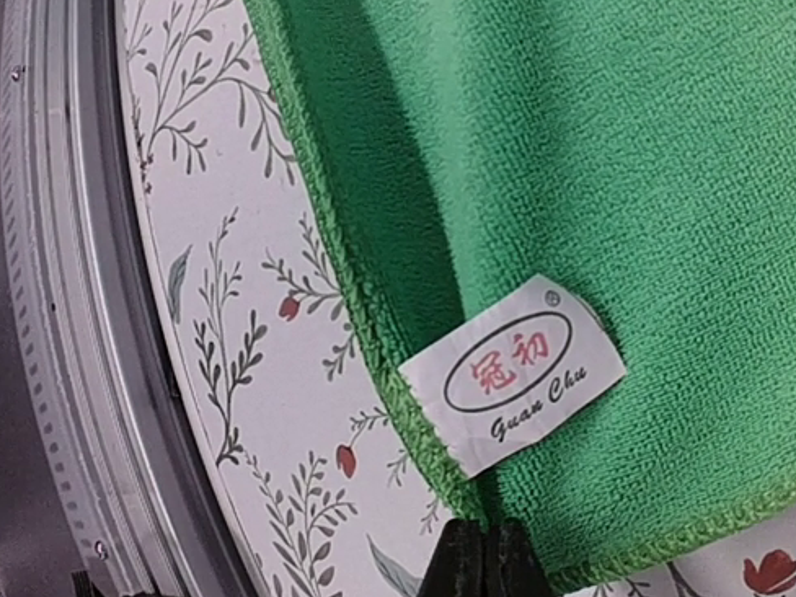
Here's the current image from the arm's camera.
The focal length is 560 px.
Input: Which side of the towel at 694,95 do I nudge, right or left, so it ends up closer to the middle of the image?
Output: Right.
Input: Would the centre of the photo get closer to the towel at 694,95 if the towel at 694,95 were nudged slightly leftward?
Output: Yes.
